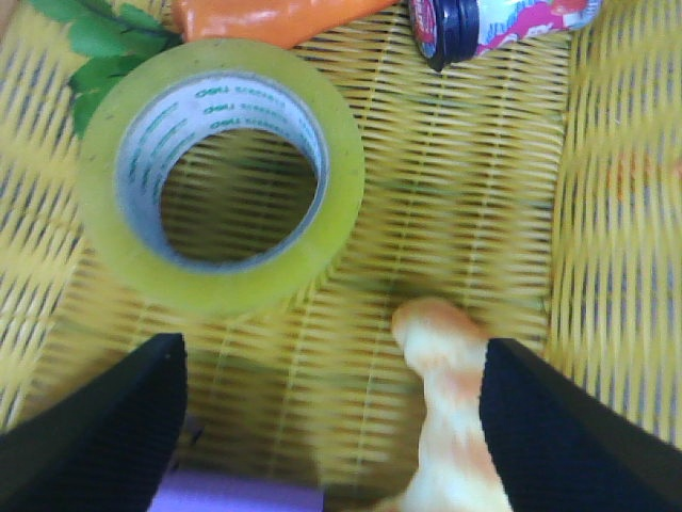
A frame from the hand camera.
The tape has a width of 11.0 cm.
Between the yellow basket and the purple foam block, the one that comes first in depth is the purple foam block.
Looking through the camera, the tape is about 21.9 cm away.
